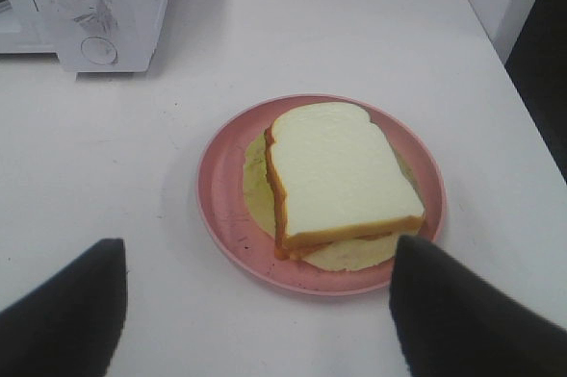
the thick white-bread sandwich located at column 341, row 188 lateral displacement relative to the gripper	2.7 inches right
L/R of the round button located at column 99, row 50 w.r.t. gripper	Left
the pink plate located at column 243, row 241 left/right from fingers	0.3 inches left
remaining stroke from the jaw tips to the round button located at column 99, row 50	16.2 inches
